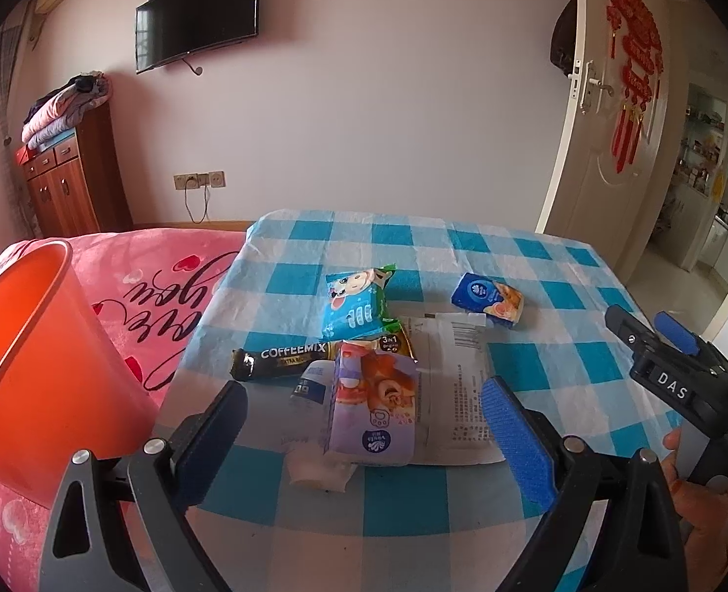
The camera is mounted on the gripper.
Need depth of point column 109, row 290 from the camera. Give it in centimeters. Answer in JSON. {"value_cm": 44.9}
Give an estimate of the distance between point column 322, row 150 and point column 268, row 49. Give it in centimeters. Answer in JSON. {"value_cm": 57.9}
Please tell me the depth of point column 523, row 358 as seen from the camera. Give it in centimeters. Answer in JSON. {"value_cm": 25.9}
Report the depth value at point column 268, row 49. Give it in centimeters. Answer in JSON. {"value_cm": 96.5}
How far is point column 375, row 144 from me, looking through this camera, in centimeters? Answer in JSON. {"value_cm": 126.5}
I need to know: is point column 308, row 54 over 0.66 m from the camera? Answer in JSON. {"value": true}
